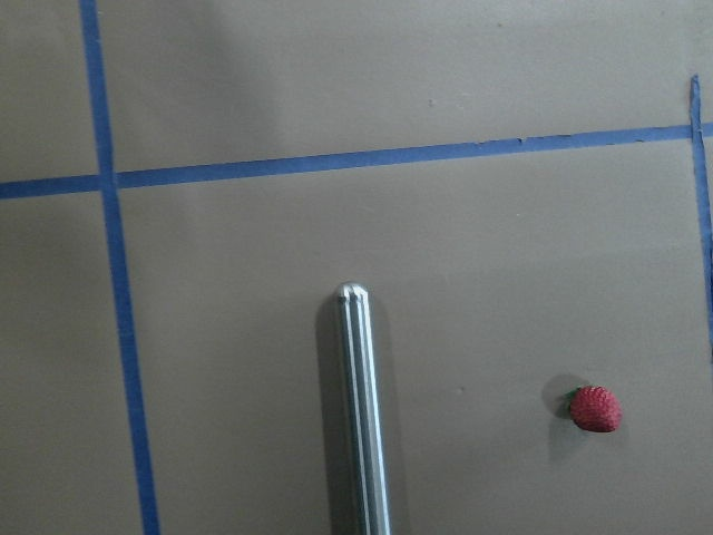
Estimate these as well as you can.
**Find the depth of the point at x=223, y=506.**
It's 323mm away.

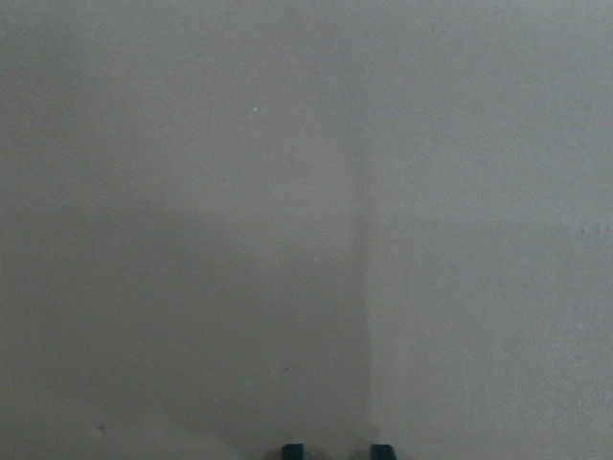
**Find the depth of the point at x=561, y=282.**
It's 151mm away.

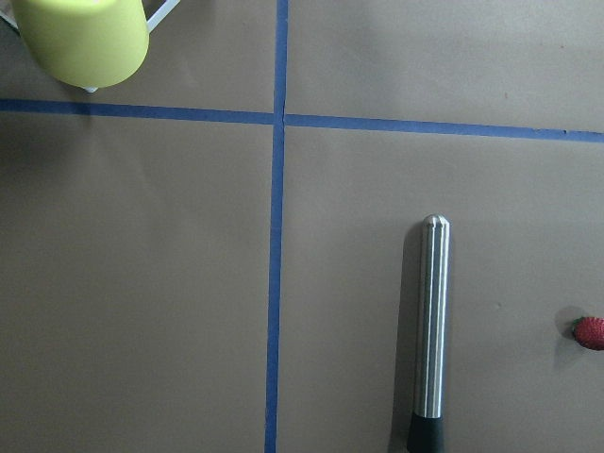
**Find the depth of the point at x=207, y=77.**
It's 364mm away.

